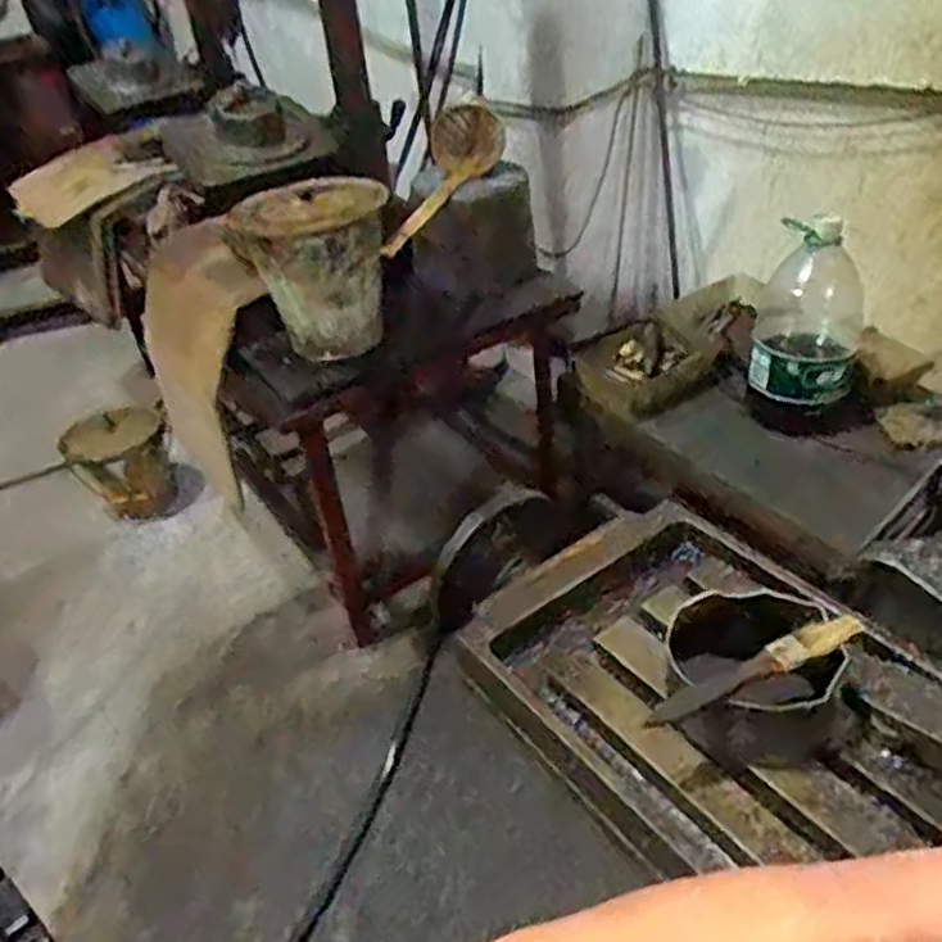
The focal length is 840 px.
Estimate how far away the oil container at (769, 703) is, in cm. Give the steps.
Edge pixels: (652, 711), (845, 711)
Actual span parallel to the image plane: about 12.6 cm
Apparent span = 845 - 652 = 193 px
Distance = focal length * actual span / apparent span = 840 * 12.6 / 193 = 54.8 cm
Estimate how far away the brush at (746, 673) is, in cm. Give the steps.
Edge pixels: (645, 723), (861, 623)
Actual span parallel to the image plane: about 14.9 cm
Apparent span = sqrt((861 - 645)^2 + (723 - 623)^2) = 238 px
Distance = focal length * actual span / apparent span = 840 * 14.9 / 238 = 52.6 cm
